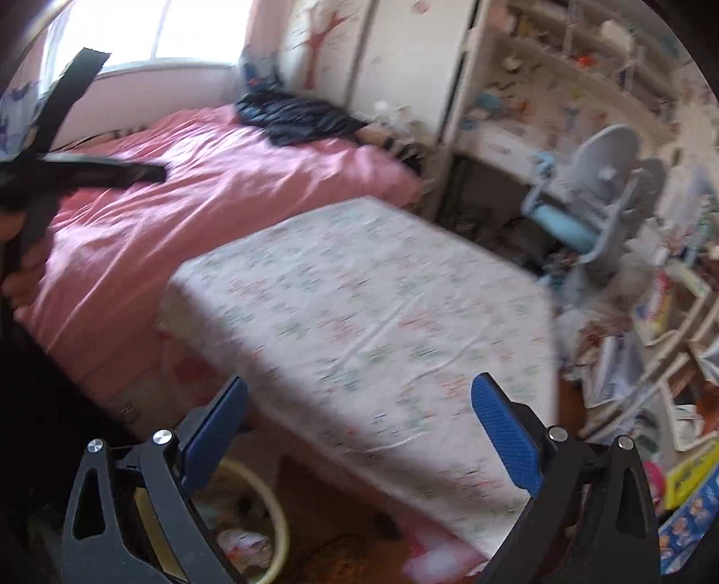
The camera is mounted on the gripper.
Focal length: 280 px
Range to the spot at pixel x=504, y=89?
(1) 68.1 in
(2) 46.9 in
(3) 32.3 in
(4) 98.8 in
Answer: 2
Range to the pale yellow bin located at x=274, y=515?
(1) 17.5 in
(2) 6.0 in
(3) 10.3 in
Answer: 3
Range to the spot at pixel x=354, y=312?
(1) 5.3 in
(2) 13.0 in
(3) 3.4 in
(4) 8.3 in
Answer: 2
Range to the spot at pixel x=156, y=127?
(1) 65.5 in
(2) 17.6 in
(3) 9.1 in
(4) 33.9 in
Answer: 4
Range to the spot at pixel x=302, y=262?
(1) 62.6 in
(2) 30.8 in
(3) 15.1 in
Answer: 3
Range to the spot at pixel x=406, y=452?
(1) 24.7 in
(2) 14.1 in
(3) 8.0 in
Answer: 3
